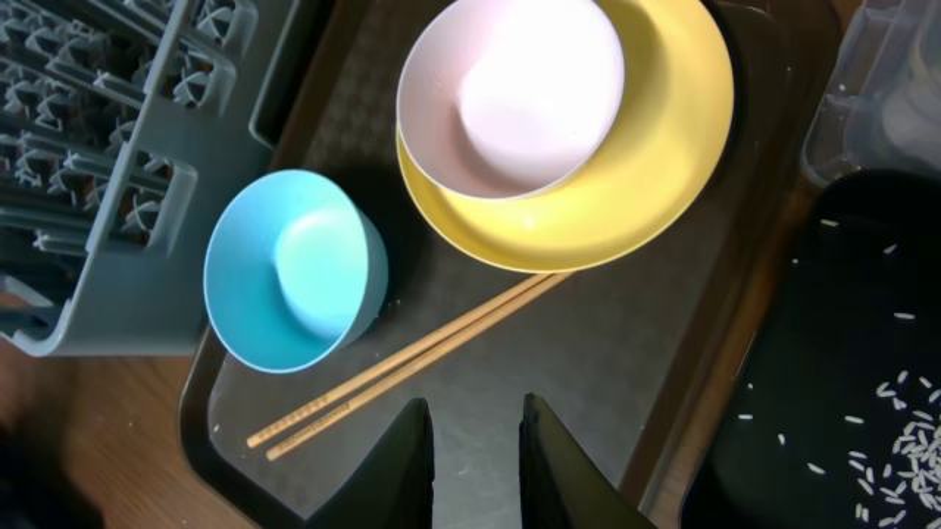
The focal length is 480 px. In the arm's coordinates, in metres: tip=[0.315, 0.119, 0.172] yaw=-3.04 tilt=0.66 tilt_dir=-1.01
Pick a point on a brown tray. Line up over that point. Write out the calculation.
Brown tray: at (606, 346)
Going straight down, the gripper lands at: (574, 375)
Error right in the picture: about 0.018 m
Error up in the picture: about 0.016 m
Picture right, in the arm's axes = (cos(yaw), sin(yaw)) = (cos(-3.04), sin(-3.04)) = (-0.995, -0.101)
Picture up, in the arm's axes = (-sin(yaw), cos(yaw)) = (0.101, -0.995)
Move = error right * picture right + error up * picture up = 0.018 * (-0.995, -0.101) + 0.016 * (0.101, -0.995) = (-0.016, -0.018) m
Target = tip + move = (0.315, 0.119) + (-0.016, -0.018) = (0.299, 0.101) m
Distance to move = sqrt((-0.016)^2 + (-0.018)^2) = 0.024 m
Lined up before the move (within 0.02 m)? 0.024 >= 0.02, so no
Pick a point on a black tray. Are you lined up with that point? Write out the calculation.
Black tray: at (834, 347)
Going straight down, the gripper lands at: (574, 375)
Error right in the picture: about 0.121 m
Error up in the picture: about 0.017 m
Picture right, in the arm's axes = (cos(yaw), sin(yaw)) = (cos(-3.04), sin(-3.04)) = (-0.995, -0.101)
Picture up, in the arm's axes = (-sin(yaw), cos(yaw)) = (0.101, -0.995)
Move = error right * picture right + error up * picture up = 0.121 * (-0.995, -0.101) + 0.017 * (0.101, -0.995) = (-0.119, -0.029) m
Target = tip + move = (0.315, 0.119) + (-0.119, -0.029) = (0.196, 0.090) m
Distance to move = sqrt((-0.119)^2 + (-0.029)^2) = 0.122 m
Lined up (within 0.02 m)? 0.122 >= 0.02, so no
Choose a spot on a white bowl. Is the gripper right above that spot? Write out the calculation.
White bowl: at (510, 83)
Going straight down, the gripper lands at: (574, 375)
Error right in the picture: about -0.033 m
Error up in the picture: about 0.173 m
Picture right, in the arm's axes = (cos(yaw), sin(yaw)) = (cos(-3.04), sin(-3.04)) = (-0.995, -0.101)
Picture up, in the arm's axes = (-sin(yaw), cos(yaw)) = (0.101, -0.995)
Move = error right * picture right + error up * picture up = -0.033 * (-0.995, -0.101) + 0.173 * (0.101, -0.995) = (0.050, -0.169) m
Target = tip + move = (0.315, 0.119) + (0.050, -0.169) = (0.365, -0.050) m
Distance to move = sqrt(0.050^2 + (-0.169)^2) = 0.176 m
Lined up (within 0.02 m)? 0.176 >= 0.02, so no
